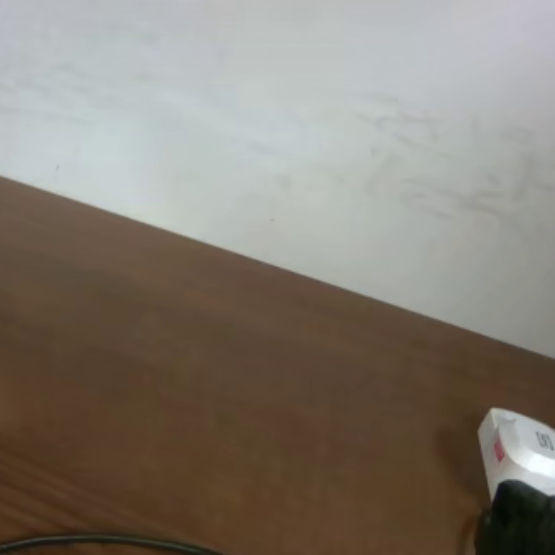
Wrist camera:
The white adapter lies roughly 307 mm from the fingertips.
